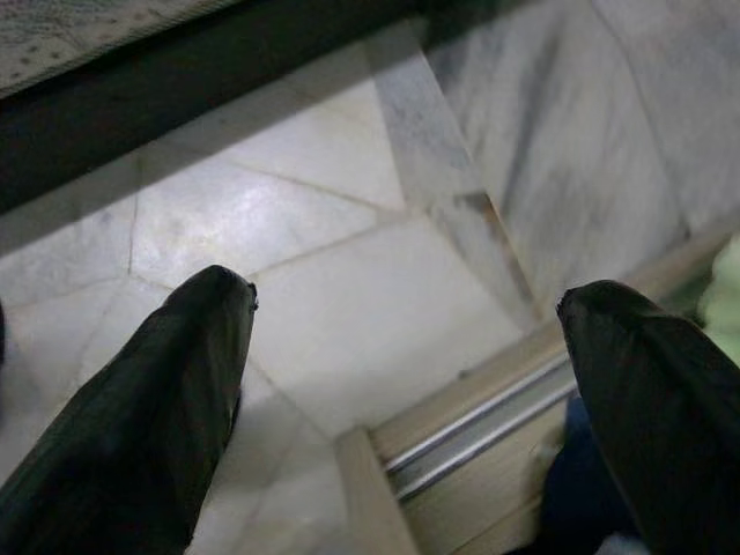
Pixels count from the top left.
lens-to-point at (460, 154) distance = 25.9 inches.
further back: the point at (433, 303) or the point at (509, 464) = The point at (433, 303).
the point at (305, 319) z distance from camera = 24.8 inches.
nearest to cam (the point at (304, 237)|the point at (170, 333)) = The point at (170, 333).
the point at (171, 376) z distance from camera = 2.6 inches.
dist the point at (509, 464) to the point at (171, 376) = 22.3 inches.
